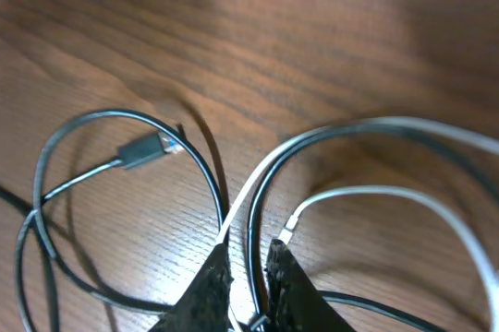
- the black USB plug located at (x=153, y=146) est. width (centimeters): 1.5
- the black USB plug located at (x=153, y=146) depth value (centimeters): 18.2
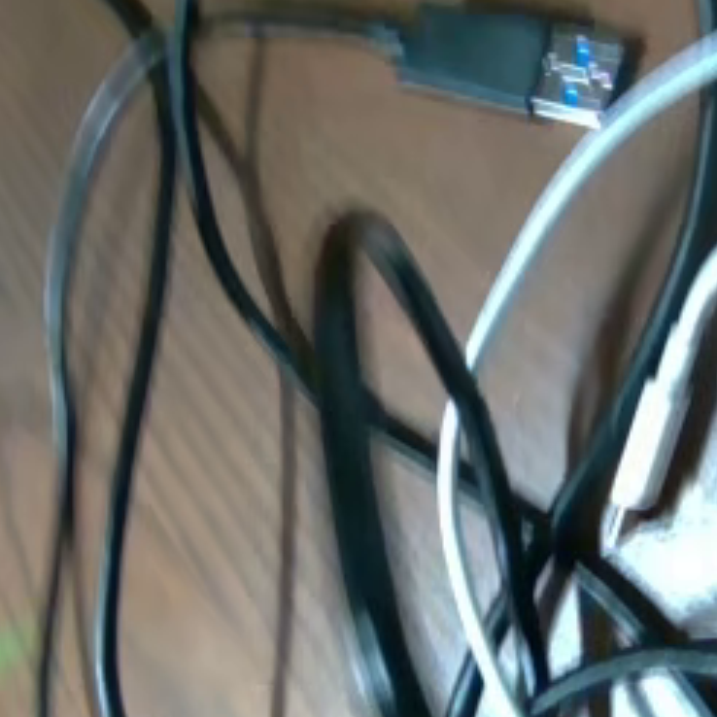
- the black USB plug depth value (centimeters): 15.0
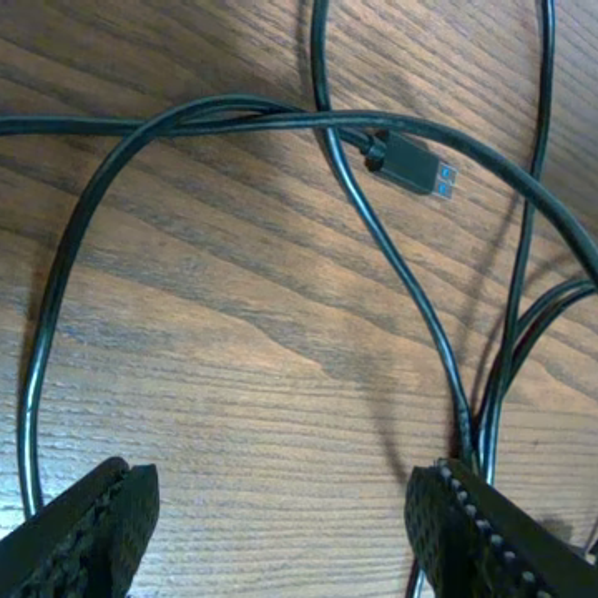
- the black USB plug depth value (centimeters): 18.4
